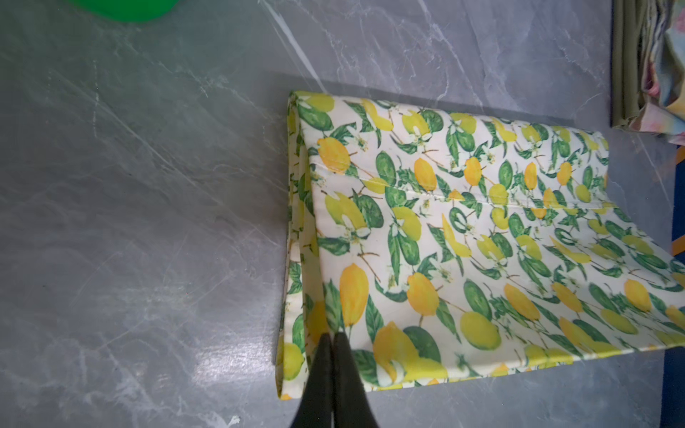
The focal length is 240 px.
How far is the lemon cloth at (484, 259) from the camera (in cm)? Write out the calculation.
Physical size: about 18.7 cm
Edge pixels: (479, 377), (491, 117)
Size in pixels = sqrt((491 - 479)^2 + (377 - 117)^2) = 260 px
Depth = focal length * physical size / size in pixels = 240 * 18.7 / 260 = 17.3 cm
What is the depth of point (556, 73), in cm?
29.0
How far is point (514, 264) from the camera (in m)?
0.19
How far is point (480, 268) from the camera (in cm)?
17.8
